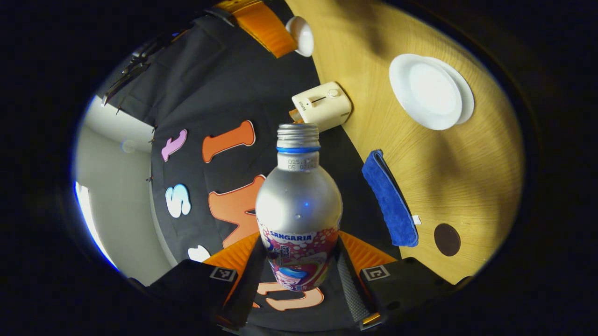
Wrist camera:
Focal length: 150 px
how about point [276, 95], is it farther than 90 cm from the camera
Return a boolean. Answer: False
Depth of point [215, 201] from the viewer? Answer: About 56.5 cm.
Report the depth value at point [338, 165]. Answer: About 54.1 cm.
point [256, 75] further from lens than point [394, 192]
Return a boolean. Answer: True
